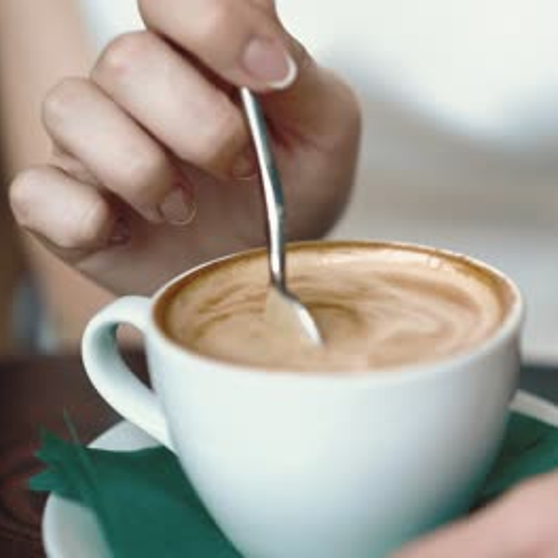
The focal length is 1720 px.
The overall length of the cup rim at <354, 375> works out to 3.4 in.
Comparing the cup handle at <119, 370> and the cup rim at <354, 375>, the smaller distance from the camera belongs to the cup rim.
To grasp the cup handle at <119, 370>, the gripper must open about 0.8 in.
